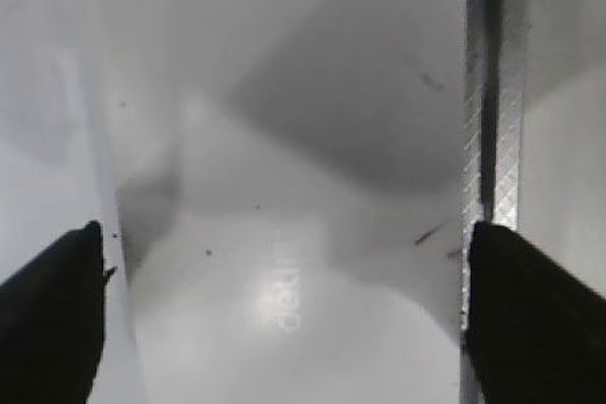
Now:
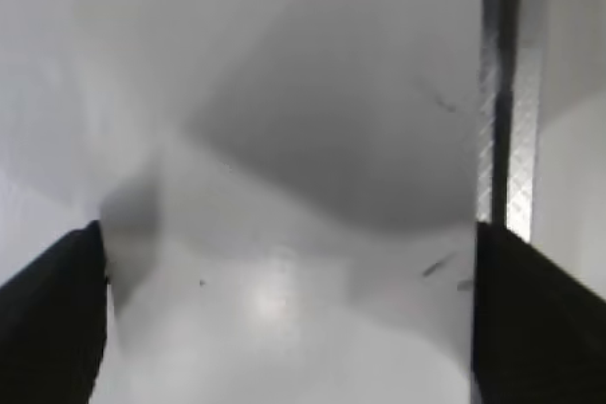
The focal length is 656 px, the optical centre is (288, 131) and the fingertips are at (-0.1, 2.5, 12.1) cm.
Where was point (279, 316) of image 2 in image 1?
[279, 284]
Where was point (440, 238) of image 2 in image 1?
[430, 205]
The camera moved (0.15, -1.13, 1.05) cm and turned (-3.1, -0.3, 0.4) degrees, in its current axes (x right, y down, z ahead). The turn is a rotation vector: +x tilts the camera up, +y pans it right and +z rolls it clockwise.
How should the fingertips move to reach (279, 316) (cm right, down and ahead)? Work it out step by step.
In image 1: (279, 284)
Lens distortion: small
Corrected for the turn = (279, 284) rotated by (3.1, 0.3, -0.4) degrees = (283, 247)
Parallax in y = 247 - 316 = -69 px
Pixels from centre = 247 - 131 = 116 px
Depth = (focal length * move down - pixels from centre * move ahead) / parallax = (656 * (-1.13) - 116 * 1.05) / (-69) = (-741.28 - 121.8) / (-69) = -863.08 / (-69) = 12.5 cm
Right of the camera = (x - centre x) * depth / focal length = (279 - 288) * 12.5 / 656 = -0.2 cm
Down from the camera = (y - centre y) * depth / focal length = (316 - 131) * 12.5 / 656 = 3.5 cm
Offset = (right, down, depth) - fingertips = (-0.2, 3.5, 12.5) - (-0.1, 2.5, 12.1) = (-0.1, 1.0, 0.4) cm
Between the fingers? maybe
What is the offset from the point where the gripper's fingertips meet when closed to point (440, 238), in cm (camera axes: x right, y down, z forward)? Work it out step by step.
In image 1: (430, 205)
Lens distortion: small
Corrected for the turn = (430, 205) rotated by (3.1, 0.3, -0.4) degrees = (433, 168)
Parallax in y = 168 - 238 = -70 px
Pixels from centre = 168 - 131 = 37 px
Depth = (focal length * move down - pixels from centre * move ahead) / parallax = (656 * (-1.13) - 37 * 1.05) / (-70) = (-741.28 - 38.85) / (-70) = -780.13 / (-70) = 11.1 cm
Right of the camera = (x - centre x) * depth / focal length = (440 - 288) * 11.1 / 656 = 2.6 cm
Down from the camera = (y - centre y) * depth / focal length = (238 - 131) * 11.1 / 656 = 1.8 cm
Offset = (right, down, depth) - fingertips = (2.6, 1.8, 11.1) - (-0.1, 2.5, 12.1) = (2.7, -0.7, -1.0) cm
Between the fingers? maybe
